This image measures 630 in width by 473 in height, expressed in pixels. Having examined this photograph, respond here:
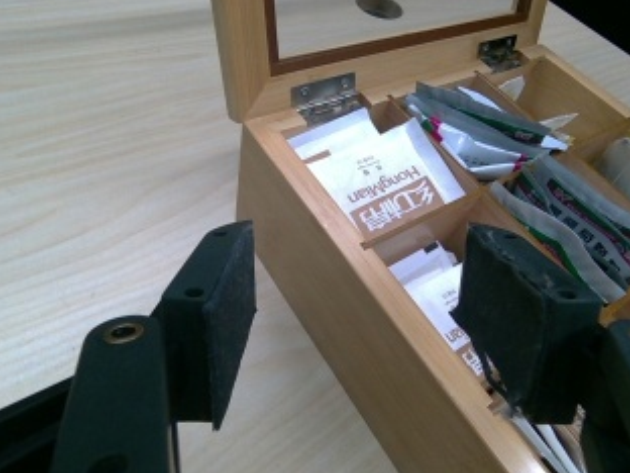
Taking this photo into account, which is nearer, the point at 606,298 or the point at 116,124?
the point at 606,298

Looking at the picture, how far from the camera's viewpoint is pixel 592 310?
0.240 feet

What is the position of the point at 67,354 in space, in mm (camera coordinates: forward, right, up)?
(195, -110, -53)

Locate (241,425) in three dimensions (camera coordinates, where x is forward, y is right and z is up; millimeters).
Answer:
(191, -32, -82)

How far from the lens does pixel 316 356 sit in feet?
0.706

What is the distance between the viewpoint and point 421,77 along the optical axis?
9.55 inches

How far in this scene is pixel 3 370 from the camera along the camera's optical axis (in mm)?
187

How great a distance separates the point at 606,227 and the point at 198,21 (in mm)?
340

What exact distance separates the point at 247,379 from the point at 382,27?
0.359 m

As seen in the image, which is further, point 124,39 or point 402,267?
point 124,39

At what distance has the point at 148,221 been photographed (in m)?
0.243

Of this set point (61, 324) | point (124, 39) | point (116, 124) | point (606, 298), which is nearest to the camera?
point (606, 298)

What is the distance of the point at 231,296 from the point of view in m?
0.082

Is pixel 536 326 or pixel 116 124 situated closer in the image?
pixel 536 326

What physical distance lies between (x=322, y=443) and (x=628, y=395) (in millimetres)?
155

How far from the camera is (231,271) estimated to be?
0.084m

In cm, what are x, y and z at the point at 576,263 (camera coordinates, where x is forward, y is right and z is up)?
(18.0, 10.9, -1.1)

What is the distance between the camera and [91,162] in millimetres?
260

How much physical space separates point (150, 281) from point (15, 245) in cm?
7.0

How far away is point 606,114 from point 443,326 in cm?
19.4

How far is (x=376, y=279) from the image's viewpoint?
15.7cm

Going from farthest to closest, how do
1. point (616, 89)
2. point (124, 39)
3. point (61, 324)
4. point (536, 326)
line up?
point (616, 89) → point (124, 39) → point (61, 324) → point (536, 326)
